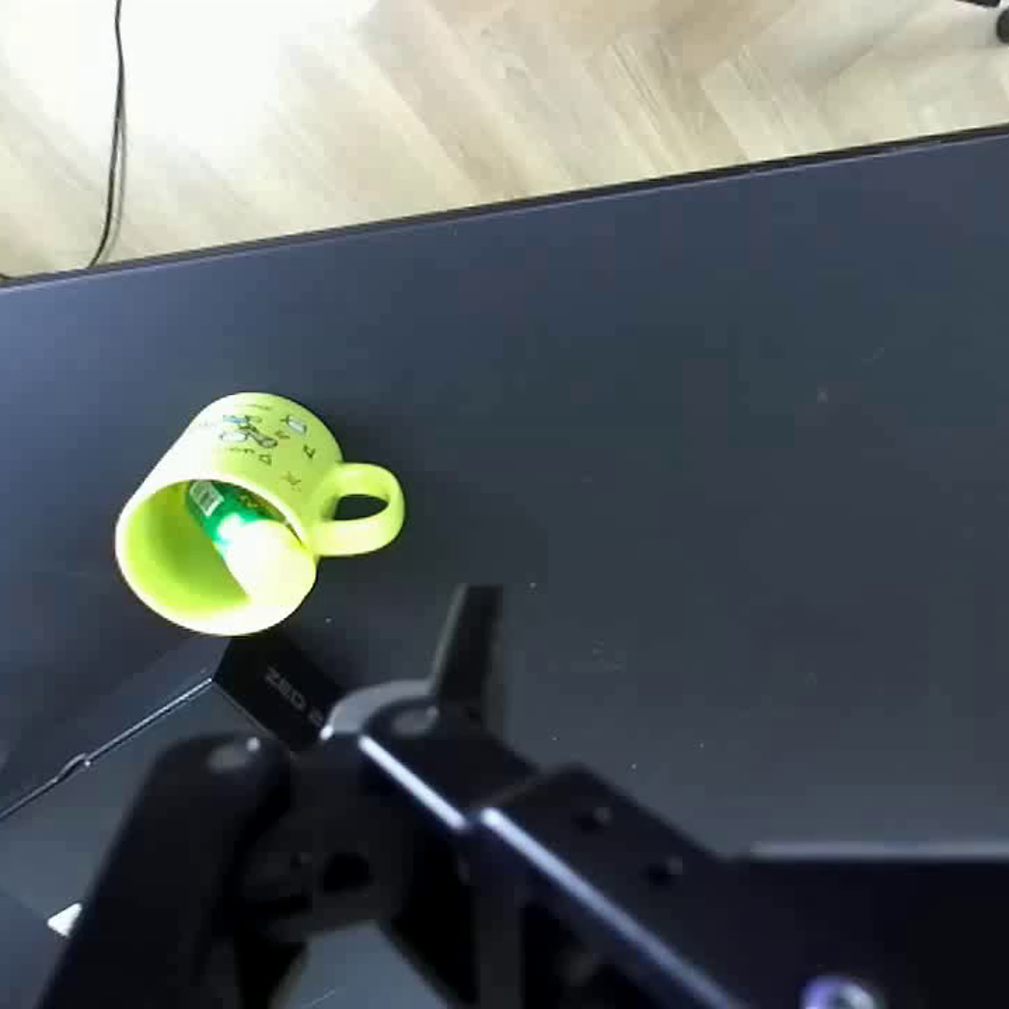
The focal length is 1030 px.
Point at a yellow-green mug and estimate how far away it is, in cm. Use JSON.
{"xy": [259, 446], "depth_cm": 47.7}
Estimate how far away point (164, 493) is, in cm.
48.4
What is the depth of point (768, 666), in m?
0.629
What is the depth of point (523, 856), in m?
0.088
